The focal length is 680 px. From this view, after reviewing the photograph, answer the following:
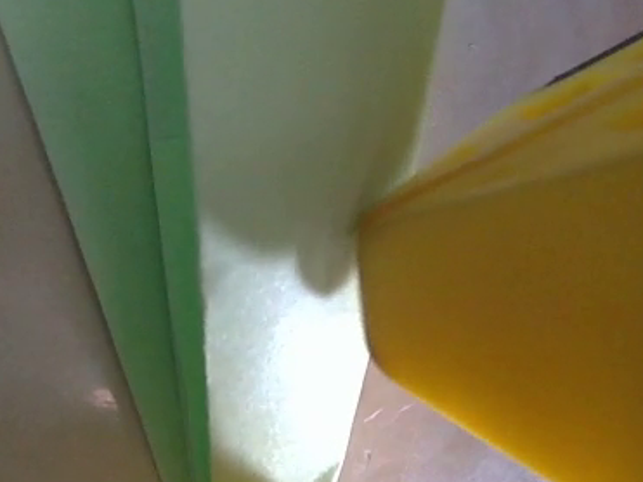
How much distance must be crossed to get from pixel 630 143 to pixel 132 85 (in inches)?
1.81

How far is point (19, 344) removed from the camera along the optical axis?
0.063 meters

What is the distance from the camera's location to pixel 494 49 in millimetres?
120

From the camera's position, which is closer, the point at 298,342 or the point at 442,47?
the point at 298,342

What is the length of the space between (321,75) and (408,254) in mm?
35

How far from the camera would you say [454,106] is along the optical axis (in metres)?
0.112

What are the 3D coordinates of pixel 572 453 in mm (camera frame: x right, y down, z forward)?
(19, 16, 52)

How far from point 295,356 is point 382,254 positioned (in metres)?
0.027

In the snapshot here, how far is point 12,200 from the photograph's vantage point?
0.062 meters

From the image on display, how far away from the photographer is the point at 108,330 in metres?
0.070

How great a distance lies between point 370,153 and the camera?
0.095 m

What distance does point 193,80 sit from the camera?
7.2 cm

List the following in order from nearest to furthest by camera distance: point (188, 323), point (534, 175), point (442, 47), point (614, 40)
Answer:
point (534, 175) → point (188, 323) → point (442, 47) → point (614, 40)

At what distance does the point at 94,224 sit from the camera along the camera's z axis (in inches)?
2.63

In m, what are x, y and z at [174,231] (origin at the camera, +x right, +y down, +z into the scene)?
(-0.015, -0.001, 0.072)

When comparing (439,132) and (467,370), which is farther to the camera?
(439,132)
